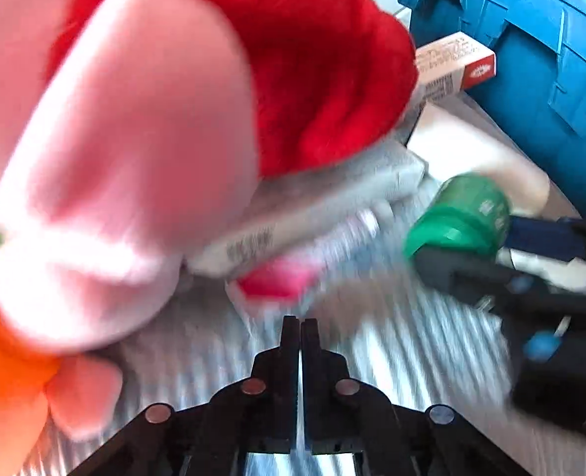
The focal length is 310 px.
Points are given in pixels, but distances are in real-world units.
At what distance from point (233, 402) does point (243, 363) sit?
48 mm

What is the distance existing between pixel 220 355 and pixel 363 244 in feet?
0.278

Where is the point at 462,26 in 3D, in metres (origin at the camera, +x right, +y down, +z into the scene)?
(0.135, -0.172, 0.173)

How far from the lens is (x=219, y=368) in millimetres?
116

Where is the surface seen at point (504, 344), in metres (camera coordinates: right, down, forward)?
(0.108, 0.053, 0.120)

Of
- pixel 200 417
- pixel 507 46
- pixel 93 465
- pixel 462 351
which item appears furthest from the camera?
pixel 507 46

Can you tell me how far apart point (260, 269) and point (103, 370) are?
0.286 ft

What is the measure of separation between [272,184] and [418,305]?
88 millimetres

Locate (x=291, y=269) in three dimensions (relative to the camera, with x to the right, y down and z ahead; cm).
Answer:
(-0.1, 1.5, 14.0)

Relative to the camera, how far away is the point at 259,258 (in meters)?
0.135

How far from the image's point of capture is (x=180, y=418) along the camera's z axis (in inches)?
2.60

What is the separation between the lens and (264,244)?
0.428ft

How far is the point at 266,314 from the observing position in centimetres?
12.8

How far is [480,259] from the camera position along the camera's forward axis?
10.1cm

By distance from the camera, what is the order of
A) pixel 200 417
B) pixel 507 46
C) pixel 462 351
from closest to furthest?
pixel 200 417 → pixel 462 351 → pixel 507 46

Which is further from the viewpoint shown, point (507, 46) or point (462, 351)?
point (507, 46)

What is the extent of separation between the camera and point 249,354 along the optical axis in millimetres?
118

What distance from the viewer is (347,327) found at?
0.128 m

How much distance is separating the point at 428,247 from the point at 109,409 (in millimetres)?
153

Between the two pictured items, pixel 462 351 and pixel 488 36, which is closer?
pixel 462 351

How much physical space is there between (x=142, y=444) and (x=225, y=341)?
0.069 m

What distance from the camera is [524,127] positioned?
0.176 meters

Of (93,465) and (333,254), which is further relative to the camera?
(333,254)
